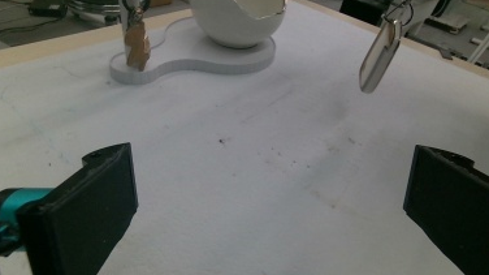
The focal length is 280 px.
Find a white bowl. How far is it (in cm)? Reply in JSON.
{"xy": [238, 9], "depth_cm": 34.4}
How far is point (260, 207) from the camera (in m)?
0.233
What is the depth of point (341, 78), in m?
0.422
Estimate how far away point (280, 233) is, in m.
0.219
